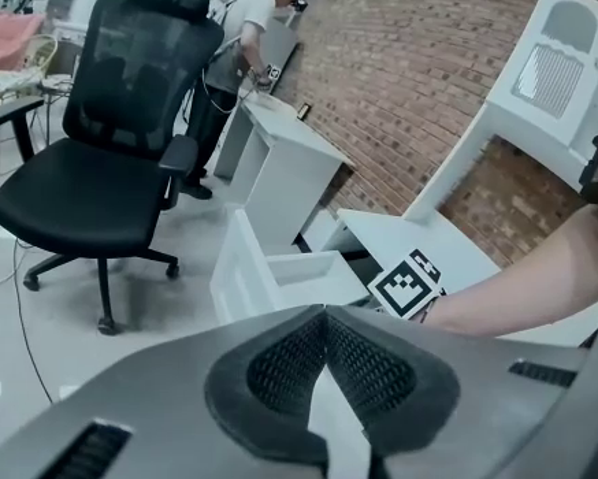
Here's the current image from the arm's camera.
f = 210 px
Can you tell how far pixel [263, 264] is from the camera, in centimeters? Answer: 27.4 cm.
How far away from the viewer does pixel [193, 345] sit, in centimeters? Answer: 7.4 cm.
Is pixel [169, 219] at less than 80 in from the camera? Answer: Yes.
